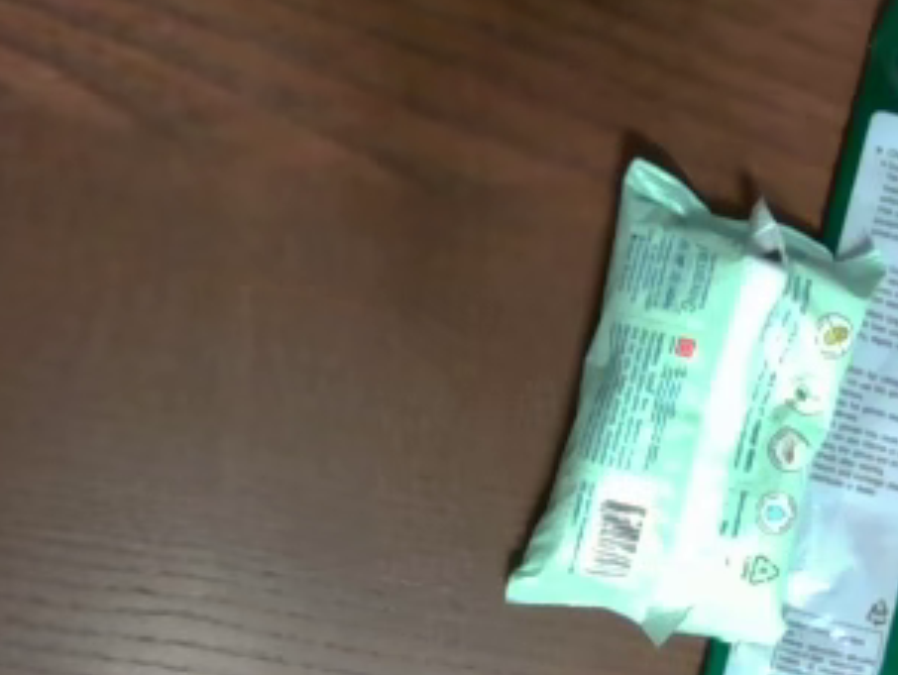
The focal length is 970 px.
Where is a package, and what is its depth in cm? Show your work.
Location: (664, 539)
Opposite edges: (639, 623), (761, 203)
Span in the image = √((761 − 639)² + (623 − 203)²) = 437 px
Actual span ≈ 12.8 cm
Distance from the camera = focal length × actual span / span in the image = 970 × 12.8 / 437 = 28.4 cm
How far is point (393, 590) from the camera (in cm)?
28.7
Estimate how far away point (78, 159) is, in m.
0.259
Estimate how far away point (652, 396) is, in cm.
27.1
